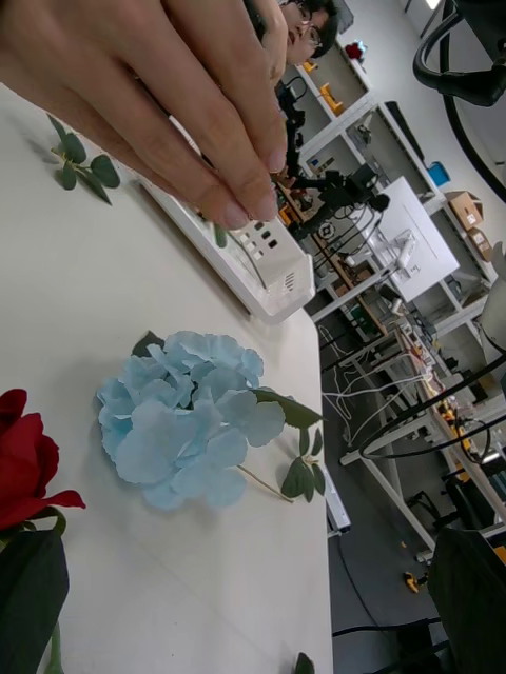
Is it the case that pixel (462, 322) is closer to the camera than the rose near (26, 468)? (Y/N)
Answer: N.
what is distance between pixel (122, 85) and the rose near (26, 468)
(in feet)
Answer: 0.6
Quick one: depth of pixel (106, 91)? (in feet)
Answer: 0.5
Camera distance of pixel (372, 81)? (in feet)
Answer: 16.2
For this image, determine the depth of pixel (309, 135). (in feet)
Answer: 17.1
